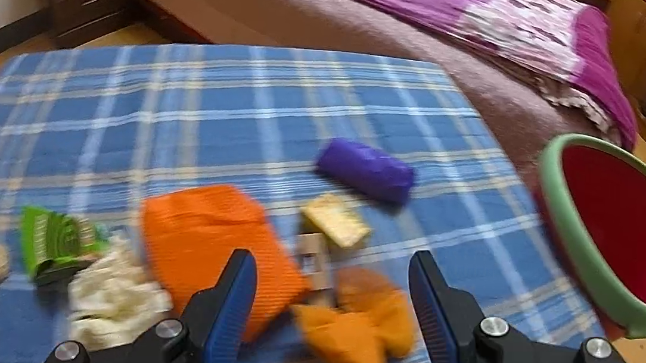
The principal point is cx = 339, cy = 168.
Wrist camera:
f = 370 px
Camera-frame coordinates of the purple wad (x right, y down, z forward), in cm?
(2.1, 0.4, 26.9)
